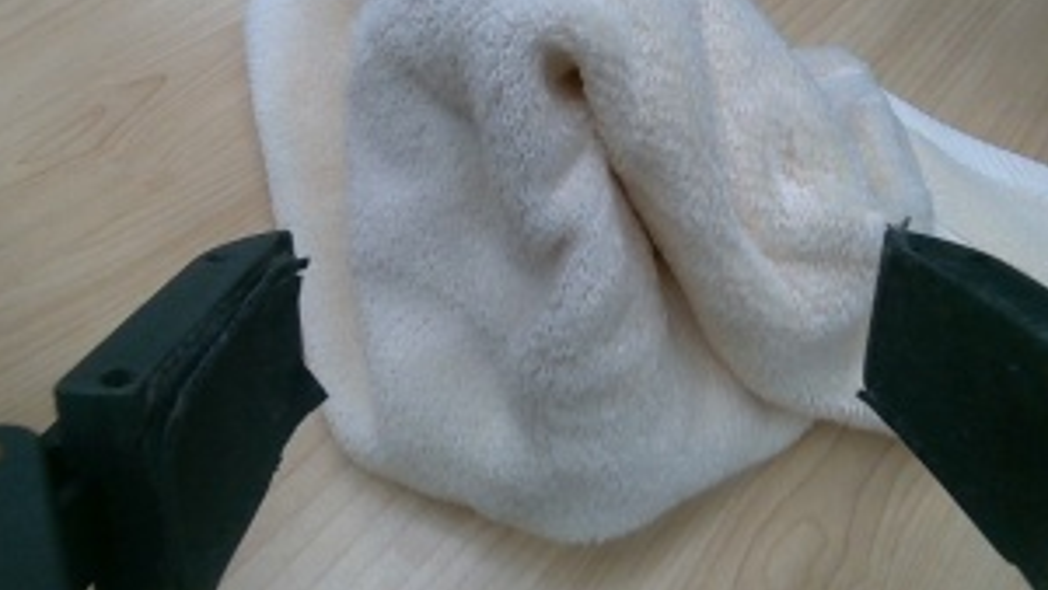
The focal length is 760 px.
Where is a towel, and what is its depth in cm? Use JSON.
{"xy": [592, 183], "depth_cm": 15.4}
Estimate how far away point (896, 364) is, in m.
0.091
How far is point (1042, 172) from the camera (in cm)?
27.9
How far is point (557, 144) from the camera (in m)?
0.151
